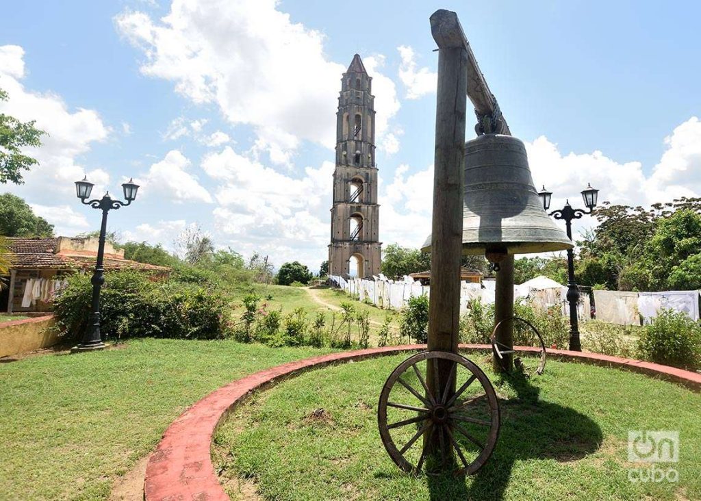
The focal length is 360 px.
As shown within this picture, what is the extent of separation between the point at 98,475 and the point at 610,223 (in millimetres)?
37799

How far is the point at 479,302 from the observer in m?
8.81

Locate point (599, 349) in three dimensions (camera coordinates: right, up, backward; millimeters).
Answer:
(5178, -2059, -7406)

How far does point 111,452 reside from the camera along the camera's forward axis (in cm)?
302

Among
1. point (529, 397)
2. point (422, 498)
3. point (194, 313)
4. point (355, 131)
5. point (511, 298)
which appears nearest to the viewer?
point (422, 498)

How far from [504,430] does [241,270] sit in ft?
102

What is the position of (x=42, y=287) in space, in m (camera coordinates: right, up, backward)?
(-13.70, -1.63, -15.84)

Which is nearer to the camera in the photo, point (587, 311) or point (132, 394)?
point (132, 394)

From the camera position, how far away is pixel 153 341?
8.20 m

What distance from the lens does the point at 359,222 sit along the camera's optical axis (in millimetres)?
36875

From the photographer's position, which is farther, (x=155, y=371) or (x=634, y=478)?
(x=155, y=371)

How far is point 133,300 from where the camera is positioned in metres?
8.85

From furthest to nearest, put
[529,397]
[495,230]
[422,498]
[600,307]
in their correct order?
[600,307] → [529,397] → [495,230] → [422,498]

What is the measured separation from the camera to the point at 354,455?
277 centimetres

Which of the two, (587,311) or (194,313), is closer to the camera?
(194,313)

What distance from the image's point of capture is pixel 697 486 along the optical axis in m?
2.28

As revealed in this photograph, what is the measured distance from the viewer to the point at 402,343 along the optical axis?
8.95 metres

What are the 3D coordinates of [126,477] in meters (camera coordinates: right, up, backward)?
(-1.69, -1.71, -2.68)

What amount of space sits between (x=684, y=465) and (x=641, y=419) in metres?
0.98

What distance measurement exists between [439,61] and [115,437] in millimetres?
4332

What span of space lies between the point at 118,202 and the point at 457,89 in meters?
8.32

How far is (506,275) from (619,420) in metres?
2.07

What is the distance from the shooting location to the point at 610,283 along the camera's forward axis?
23.7 meters
